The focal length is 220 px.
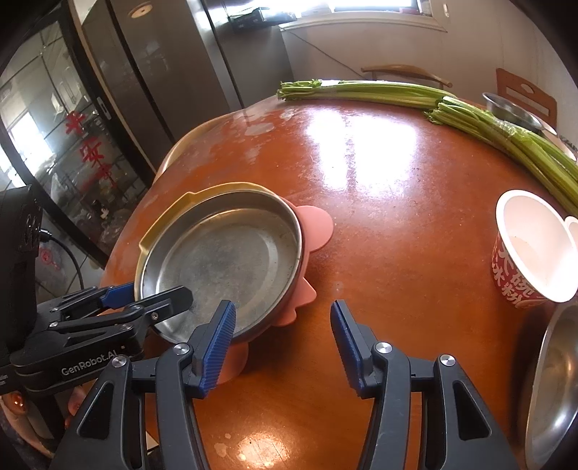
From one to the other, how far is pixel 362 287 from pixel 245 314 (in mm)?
90

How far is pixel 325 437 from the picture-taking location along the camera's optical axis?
10.4cm

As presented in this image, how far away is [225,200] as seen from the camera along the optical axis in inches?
7.67

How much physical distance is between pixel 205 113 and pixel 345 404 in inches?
40.63

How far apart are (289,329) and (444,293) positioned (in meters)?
0.13

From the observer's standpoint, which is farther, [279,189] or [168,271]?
[279,189]

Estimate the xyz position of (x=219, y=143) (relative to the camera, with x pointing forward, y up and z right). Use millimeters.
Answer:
(390, 203, -128)

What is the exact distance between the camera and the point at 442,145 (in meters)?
0.25

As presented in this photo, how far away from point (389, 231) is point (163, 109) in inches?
46.29

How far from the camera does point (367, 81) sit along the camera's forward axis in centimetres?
35.6

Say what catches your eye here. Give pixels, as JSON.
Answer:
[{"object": "steel bowl", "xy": [557, 383]}, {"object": "pink plate", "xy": [318, 227]}]

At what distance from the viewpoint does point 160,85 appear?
708 mm

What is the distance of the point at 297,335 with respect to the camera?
0.504 ft

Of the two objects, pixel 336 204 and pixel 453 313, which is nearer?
pixel 453 313

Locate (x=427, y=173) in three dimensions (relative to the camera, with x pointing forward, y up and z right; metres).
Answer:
(0.220, 0.089, 0.172)

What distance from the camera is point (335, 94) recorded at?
1.317 ft

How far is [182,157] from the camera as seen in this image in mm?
401

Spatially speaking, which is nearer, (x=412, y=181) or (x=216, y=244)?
(x=216, y=244)
